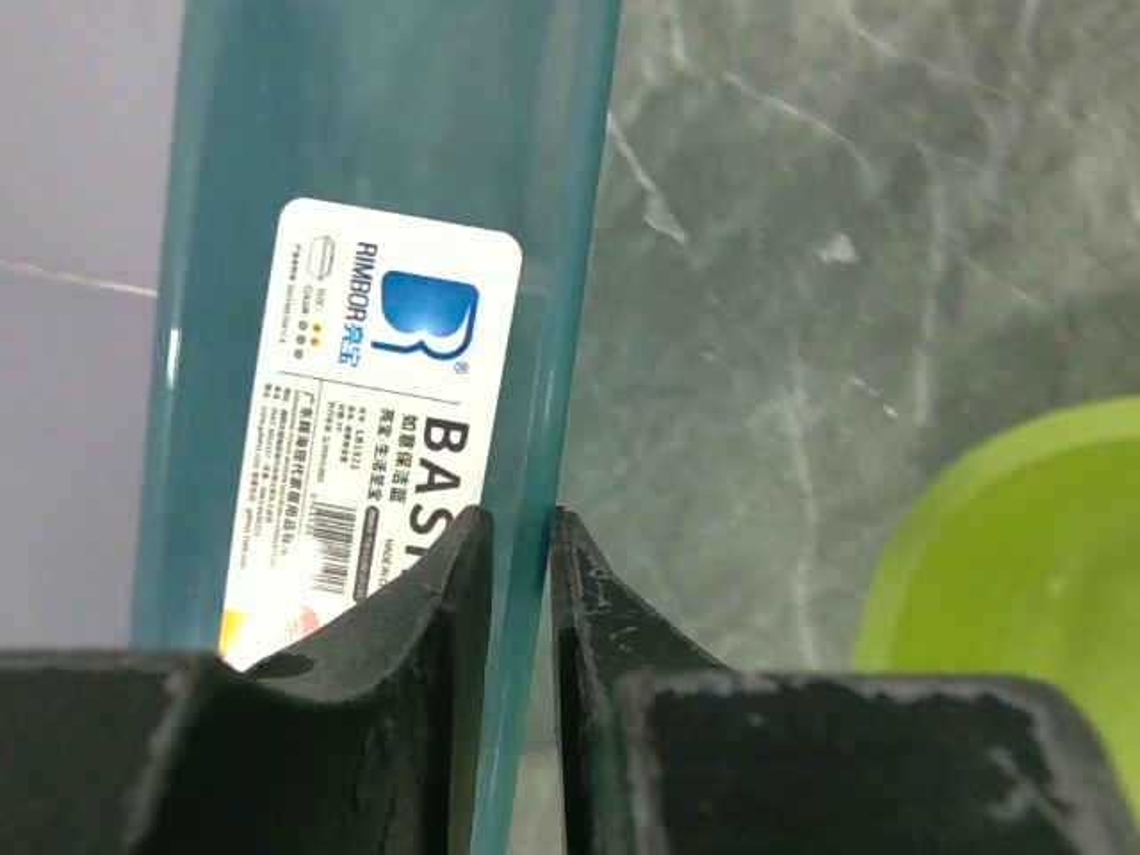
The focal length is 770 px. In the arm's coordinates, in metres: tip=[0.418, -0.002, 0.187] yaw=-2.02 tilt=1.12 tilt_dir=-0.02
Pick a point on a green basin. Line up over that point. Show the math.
Green basin: at (1098, 560)
Where the gripper would land: (841, 510)
Error right in the image ≈ 0.077 m
Error up in the image ≈ -0.013 m
Image right, in the arm's axes = (cos(yaw), sin(yaw)) = (cos(-2.02), sin(-2.02)) = (-0.434, -0.901)
Image up, in the arm's axes = (-sin(yaw), cos(yaw)) = (0.901, -0.434)
Move = error right · image right + error up · image up = 0.077 · (-0.434, -0.901) + (-0.013) · (0.901, -0.434) = (-0.045, -0.064) m
New position = tip + move = (0.418, -0.002) + (-0.045, -0.064) = (0.373, -0.066) m
Distance to move = √((-0.045)² + (-0.064)²) = 0.078 m
Already lined up (within 0.02 m)? 0.078 ≥ 0.02, so no
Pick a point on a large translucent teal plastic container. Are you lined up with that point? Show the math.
Large translucent teal plastic container: at (415, 107)
Where the gripper would land: (841, 510)
Error right in the image ≈ -0.010 m
Error up in the image ≈ 0.078 m
Image right, in the arm's axes = (cos(yaw), sin(yaw)) = (cos(-2.02), sin(-2.02)) = (-0.434, -0.901)
Image up, in the arm's axes = (-sin(yaw), cos(yaw)) = (0.901, -0.434)
Move = error right · image right + error up · image up = -0.010 · (-0.434, -0.901) + 0.078 · (0.901, -0.434) = (0.075, -0.025) m
New position = tip + move = (0.418, -0.002) + (0.075, -0.025) = (0.493, -0.027) m
Distance to move = √(0.075² + (-0.025)²) = 0.079 m
Lined up (within 0.02 m)? 0.079 ≥ 0.02, so no
